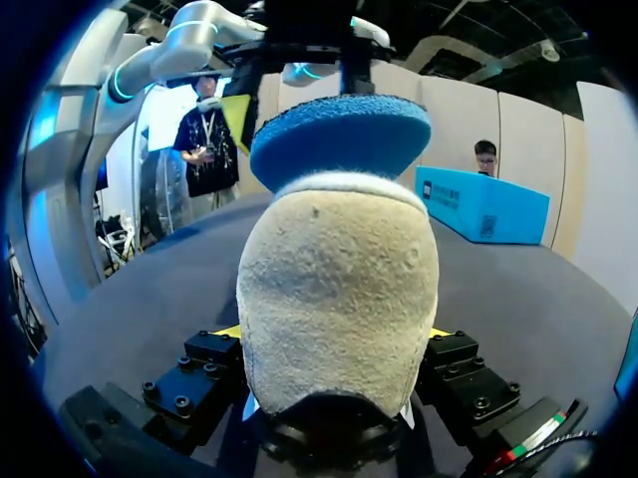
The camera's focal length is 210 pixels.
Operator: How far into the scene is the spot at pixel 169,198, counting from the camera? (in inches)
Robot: 68.0 inches.
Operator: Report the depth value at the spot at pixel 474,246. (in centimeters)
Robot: 35.0 centimeters.
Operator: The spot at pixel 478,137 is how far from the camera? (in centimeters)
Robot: 136.7 centimeters.
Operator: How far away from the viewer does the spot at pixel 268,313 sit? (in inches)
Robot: 2.3 inches.
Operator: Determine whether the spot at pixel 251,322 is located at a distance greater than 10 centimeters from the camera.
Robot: Nope.
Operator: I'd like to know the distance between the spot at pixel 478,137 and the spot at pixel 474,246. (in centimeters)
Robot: 174.0 centimeters.
